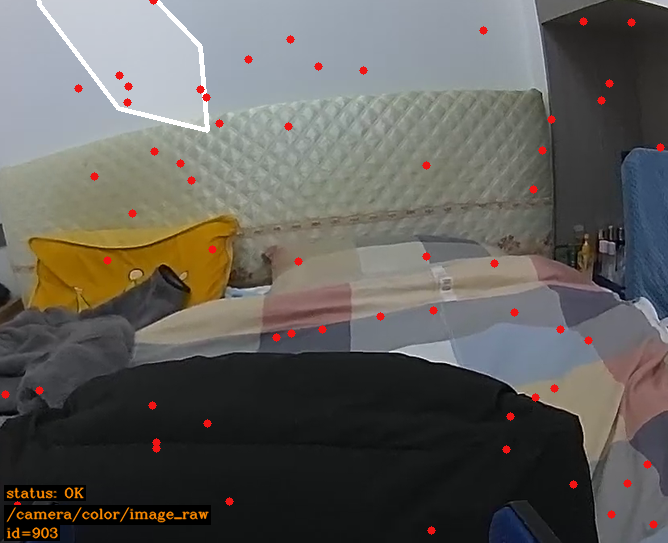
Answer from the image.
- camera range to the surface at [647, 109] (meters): 1.34
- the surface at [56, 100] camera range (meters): 1.35
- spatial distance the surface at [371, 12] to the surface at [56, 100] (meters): 1.00
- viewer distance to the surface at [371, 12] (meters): 1.35
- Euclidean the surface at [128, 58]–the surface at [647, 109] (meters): 1.63
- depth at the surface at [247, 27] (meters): 1.34
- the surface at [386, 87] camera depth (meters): 1.40
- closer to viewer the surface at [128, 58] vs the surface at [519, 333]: surface at [519, 333]
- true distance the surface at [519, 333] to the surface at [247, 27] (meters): 1.13
